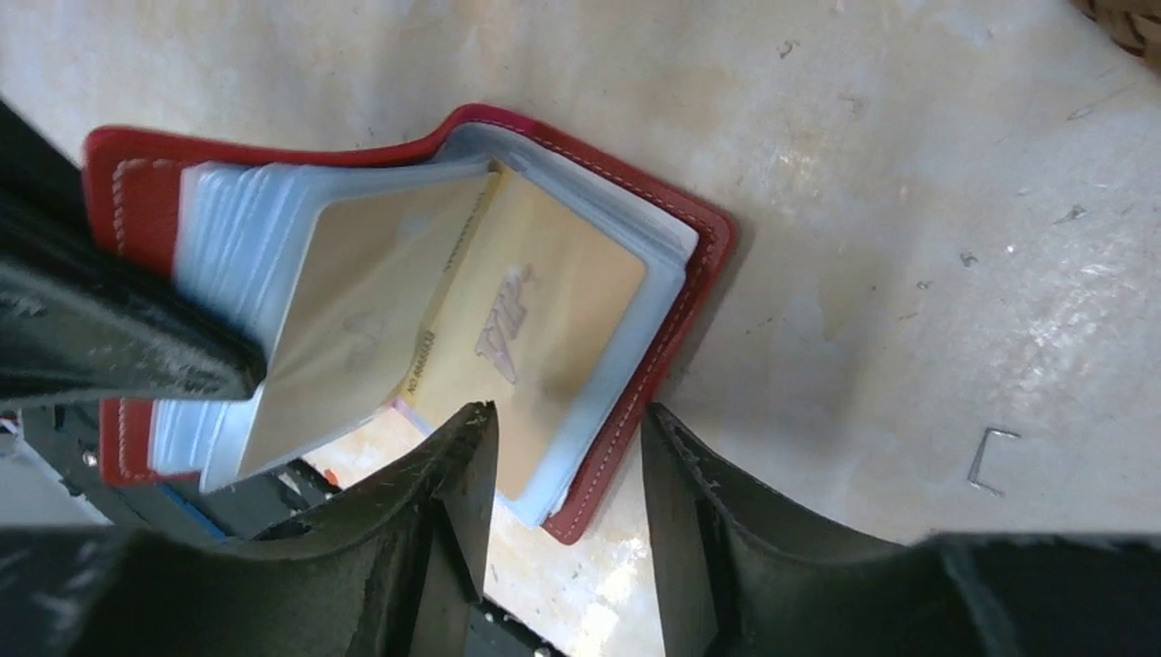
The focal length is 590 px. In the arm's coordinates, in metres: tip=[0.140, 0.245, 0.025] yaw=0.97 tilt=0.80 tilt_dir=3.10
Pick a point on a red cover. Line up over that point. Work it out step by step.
Red cover: at (134, 158)
Going straight down, the gripper lands at: (574, 408)
Offset right in the image ~ -0.032 m
Offset up in the image ~ 0.058 m
Image right, in the arm's axes = (cos(yaw), sin(yaw)) = (cos(0.97), sin(0.97)) = (0.565, 0.825)
Image up, in the arm's axes = (-sin(yaw), cos(yaw)) = (-0.825, 0.565)
Move = offset right * image right + offset up * image up = -0.032 * (0.565, 0.825) + 0.058 * (-0.825, 0.565) = (-0.066, 0.006) m
Target = tip + move = (0.140, 0.245) + (-0.066, 0.006) = (0.074, 0.251) m
Distance to move = sqrt((-0.066)**2 + 0.006**2) = 0.066 m
Lined up before the move (within 0.02 m)? 0.066 >= 0.02, so no
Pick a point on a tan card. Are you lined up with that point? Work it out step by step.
Tan card: at (542, 290)
Going straight down, the gripper lands at: (574, 408)
Offset right in the image ~ -0.009 m
Offset up in the image ~ 0.030 m
Image right, in the arm's axes = (cos(yaw), sin(yaw)) = (cos(0.97), sin(0.97)) = (0.565, 0.825)
Image up, in the arm's axes = (-sin(yaw), cos(yaw)) = (-0.825, 0.565)
Move = offset right * image right + offset up * image up = -0.009 * (0.565, 0.825) + 0.030 * (-0.825, 0.565) = (-0.030, 0.010) m
Target = tip + move = (0.140, 0.245) + (-0.030, 0.010) = (0.110, 0.255) m
Distance to move = sqrt((-0.030)**2 + 0.010**2) = 0.032 m
Lined up (within 0.02 m)? 0.032 >= 0.02, so no
